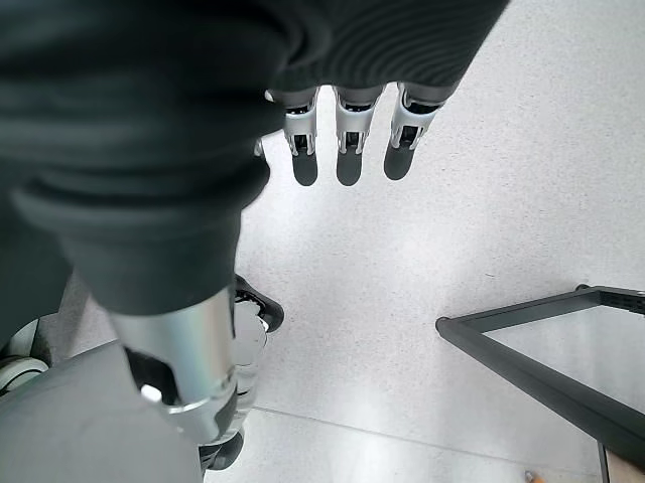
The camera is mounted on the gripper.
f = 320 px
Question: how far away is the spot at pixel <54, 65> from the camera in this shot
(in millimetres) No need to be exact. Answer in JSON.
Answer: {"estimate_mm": 45}

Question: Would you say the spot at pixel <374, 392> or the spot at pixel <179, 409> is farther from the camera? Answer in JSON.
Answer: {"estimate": "spot at pixel <374, 392>"}

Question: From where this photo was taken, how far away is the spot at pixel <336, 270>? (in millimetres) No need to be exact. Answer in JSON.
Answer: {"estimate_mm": 594}

